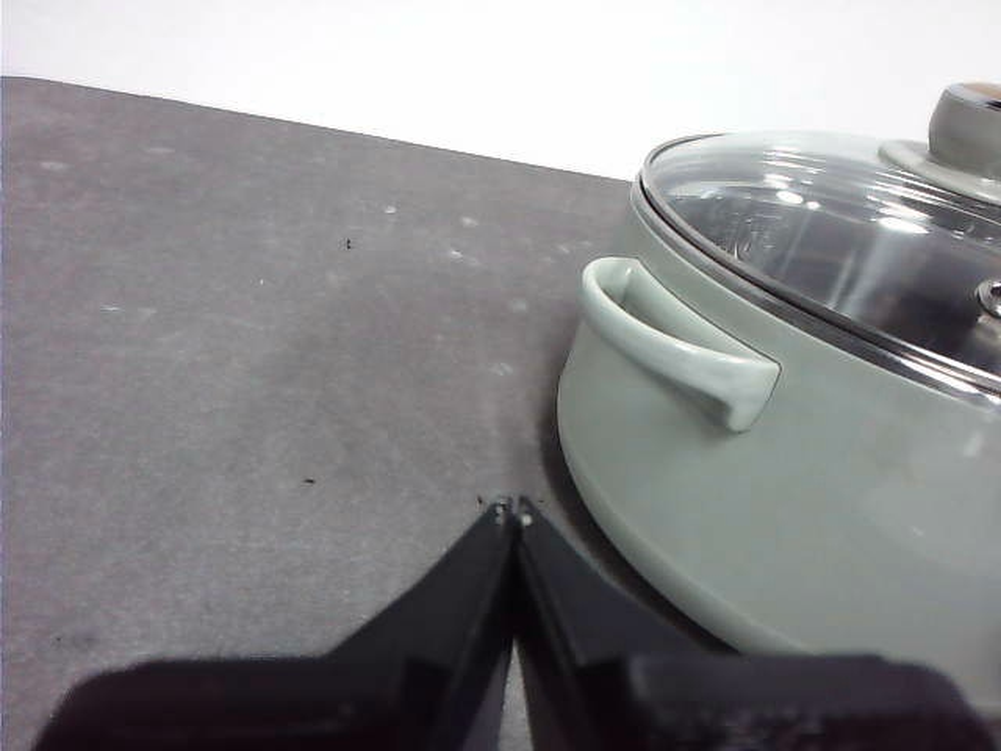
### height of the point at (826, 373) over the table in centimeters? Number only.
12.5

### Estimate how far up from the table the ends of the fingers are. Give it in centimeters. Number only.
12.3

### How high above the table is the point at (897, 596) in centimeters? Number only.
6.9

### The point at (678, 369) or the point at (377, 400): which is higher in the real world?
point at (678, 369)

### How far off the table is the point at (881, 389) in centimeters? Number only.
12.7

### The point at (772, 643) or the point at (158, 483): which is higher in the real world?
point at (772, 643)

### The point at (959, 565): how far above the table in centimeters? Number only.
8.6

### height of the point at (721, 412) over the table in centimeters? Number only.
9.7

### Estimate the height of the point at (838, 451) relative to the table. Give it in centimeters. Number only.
10.4

